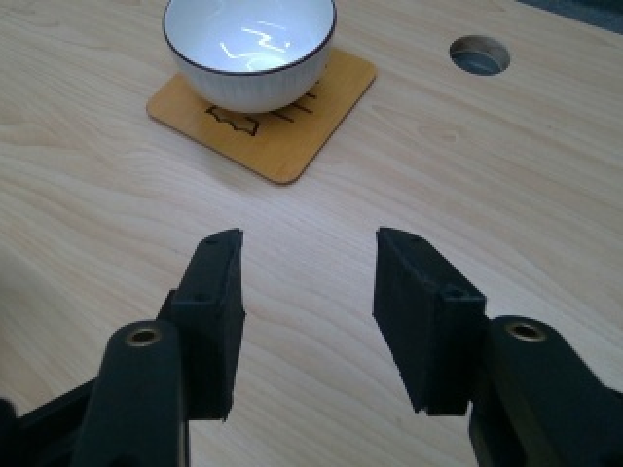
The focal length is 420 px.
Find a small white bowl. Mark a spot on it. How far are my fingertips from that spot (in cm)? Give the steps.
Where the fingertips would meet: pixel (309, 257), depth ≈ 11.2 cm
Small white bowl: pixel (250, 43), depth ≈ 30.6 cm
Forward = object depth - fingertip depth = 30.6 - 11.2 = 19.4 cm
Right of the fingertips ≈ -2.7 cm
Down from the fingertips ≈ -14.4 cm
Distance = √(forward² + right² + down²) = √(19.4² + (-2.7)² + (-14.4)²) = 24.3 cm
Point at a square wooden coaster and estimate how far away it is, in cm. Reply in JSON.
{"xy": [271, 141], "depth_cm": 31.3}
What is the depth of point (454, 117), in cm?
32.3
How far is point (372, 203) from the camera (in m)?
0.291
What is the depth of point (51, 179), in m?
0.310
